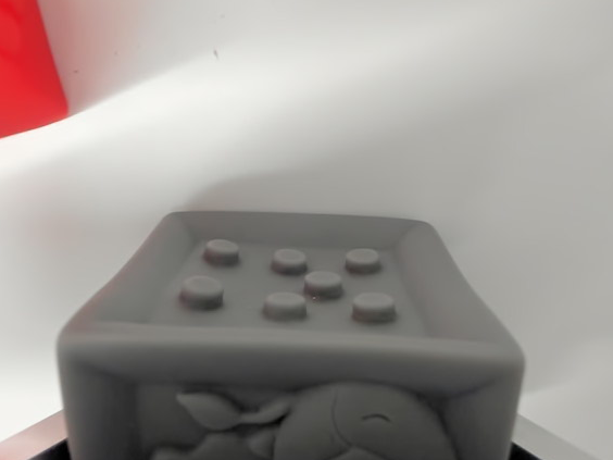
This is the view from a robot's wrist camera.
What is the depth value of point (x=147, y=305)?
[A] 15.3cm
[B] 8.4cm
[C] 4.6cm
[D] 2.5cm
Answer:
B
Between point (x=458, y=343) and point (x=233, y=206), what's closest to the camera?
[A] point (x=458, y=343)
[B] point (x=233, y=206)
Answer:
A
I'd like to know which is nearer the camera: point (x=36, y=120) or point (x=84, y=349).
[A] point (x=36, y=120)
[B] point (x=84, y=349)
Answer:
B
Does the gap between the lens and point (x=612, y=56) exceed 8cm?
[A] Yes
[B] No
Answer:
A
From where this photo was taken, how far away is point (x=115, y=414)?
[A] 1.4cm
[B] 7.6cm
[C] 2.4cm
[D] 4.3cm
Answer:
B
